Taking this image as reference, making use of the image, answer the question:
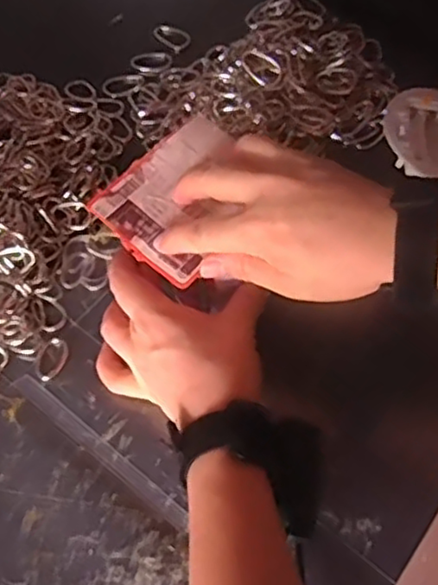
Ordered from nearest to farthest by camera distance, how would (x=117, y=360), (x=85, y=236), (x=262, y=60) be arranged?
(x=117, y=360) → (x=85, y=236) → (x=262, y=60)

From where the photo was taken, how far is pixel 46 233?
470mm

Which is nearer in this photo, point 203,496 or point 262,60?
point 203,496

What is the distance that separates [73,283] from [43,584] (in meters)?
0.194

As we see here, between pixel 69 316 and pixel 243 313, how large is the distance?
0.136m

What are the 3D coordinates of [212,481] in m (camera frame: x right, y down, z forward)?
(-0.003, 0.091, 0.318)

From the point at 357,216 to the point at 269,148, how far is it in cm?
6.6

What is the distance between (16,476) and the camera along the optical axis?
40.7cm

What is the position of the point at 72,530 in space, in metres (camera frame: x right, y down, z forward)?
(-0.086, 0.140, 0.390)

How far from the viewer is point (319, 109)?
1.704ft

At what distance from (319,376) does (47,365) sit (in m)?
0.200

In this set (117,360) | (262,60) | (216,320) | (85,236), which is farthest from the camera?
(262,60)

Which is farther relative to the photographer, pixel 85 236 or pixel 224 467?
pixel 85 236

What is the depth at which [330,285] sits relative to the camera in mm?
337

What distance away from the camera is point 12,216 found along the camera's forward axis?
46.8 centimetres

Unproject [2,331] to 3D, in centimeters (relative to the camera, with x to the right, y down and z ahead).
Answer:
(-14.2, 2.6, 44.5)

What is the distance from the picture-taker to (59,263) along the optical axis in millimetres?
477

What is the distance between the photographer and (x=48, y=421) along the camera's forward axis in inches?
16.70

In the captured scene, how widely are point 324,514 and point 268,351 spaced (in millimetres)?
148

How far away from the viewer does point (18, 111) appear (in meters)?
0.527

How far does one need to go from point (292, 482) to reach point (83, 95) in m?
0.358

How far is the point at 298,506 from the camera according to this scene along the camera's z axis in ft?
1.186

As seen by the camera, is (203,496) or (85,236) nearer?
(203,496)
